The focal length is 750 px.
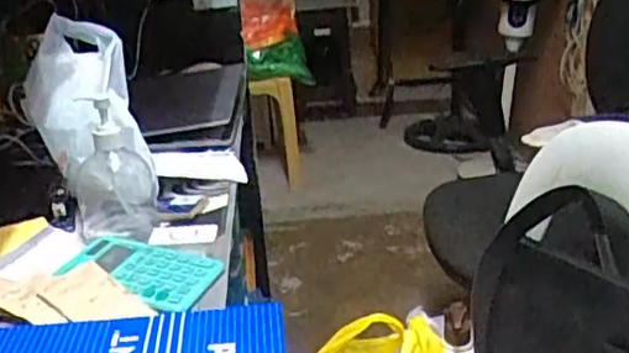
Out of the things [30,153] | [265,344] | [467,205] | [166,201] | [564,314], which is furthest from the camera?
[467,205]

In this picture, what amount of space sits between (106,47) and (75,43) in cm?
4.1

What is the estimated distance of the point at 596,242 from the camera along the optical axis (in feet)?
2.738

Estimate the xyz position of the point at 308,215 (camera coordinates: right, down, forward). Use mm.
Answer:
(-20, 125, 2403)

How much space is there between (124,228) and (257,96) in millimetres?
1734

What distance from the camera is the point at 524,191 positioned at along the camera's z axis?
3.092 feet

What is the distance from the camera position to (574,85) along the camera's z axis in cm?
259.6

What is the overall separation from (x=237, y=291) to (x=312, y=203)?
1097 millimetres

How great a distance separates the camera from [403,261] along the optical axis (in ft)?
7.194

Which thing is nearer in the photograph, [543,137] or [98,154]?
[98,154]

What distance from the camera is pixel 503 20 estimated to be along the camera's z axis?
8.774 feet

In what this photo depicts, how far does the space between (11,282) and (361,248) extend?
5.246 feet

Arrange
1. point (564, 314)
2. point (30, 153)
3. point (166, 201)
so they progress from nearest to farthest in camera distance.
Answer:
point (564, 314) < point (166, 201) < point (30, 153)

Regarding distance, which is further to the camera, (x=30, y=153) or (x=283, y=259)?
(x=283, y=259)

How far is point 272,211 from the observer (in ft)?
7.712

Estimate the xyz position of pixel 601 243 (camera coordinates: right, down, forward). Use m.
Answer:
(0.320, 0.075, 0.829)

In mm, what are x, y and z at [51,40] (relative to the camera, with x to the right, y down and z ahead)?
(-341, -177, 977)

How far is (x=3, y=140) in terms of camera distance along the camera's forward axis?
1.151 meters

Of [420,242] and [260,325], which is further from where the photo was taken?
[420,242]

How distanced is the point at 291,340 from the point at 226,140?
86.5 centimetres

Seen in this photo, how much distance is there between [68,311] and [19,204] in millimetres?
446

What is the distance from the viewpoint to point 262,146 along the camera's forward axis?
9.275 feet

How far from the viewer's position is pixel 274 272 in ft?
7.074
